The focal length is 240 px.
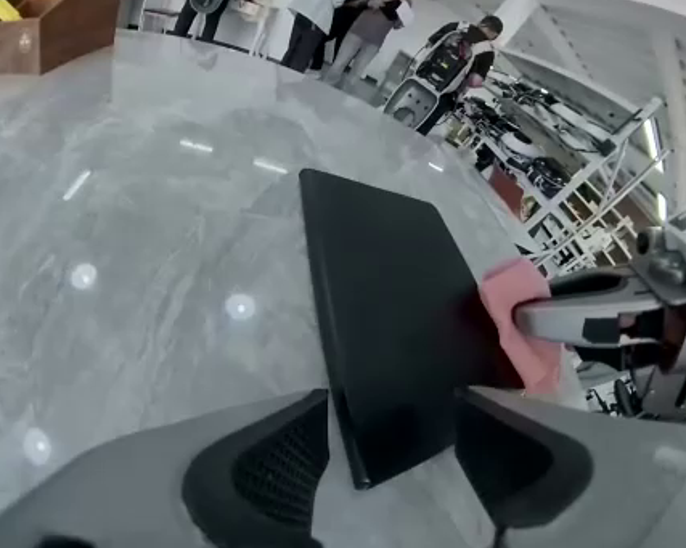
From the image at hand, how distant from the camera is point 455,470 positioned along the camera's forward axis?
10.8cm

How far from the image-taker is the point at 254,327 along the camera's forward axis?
0.407 ft

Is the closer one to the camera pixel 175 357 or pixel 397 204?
pixel 175 357

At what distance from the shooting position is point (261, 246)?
153 mm

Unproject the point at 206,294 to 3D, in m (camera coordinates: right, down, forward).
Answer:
(-0.072, 0.011, 0.123)

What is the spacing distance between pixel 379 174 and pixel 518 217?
8.498 feet

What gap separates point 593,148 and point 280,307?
6.331 feet

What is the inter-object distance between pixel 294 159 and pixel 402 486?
0.262 m

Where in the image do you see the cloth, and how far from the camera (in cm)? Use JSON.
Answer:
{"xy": [503, 291], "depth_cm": 16.1}

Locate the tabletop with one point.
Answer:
[89, 238]

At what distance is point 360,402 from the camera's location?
0.113m

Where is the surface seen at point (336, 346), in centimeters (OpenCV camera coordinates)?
(-0.4, 3.8, 12.6)

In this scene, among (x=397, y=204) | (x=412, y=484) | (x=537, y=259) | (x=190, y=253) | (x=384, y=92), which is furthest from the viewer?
(x=384, y=92)

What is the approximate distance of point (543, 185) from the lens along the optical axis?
132.2cm

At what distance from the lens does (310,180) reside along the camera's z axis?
0.195 metres

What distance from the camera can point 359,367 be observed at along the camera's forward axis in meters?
0.124

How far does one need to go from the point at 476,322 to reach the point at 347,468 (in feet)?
0.489

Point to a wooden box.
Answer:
[29, 29]

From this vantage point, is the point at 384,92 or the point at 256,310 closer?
the point at 256,310

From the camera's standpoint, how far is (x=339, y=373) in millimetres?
118

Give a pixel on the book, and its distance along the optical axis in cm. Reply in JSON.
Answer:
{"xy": [383, 317], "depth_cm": 14.8}
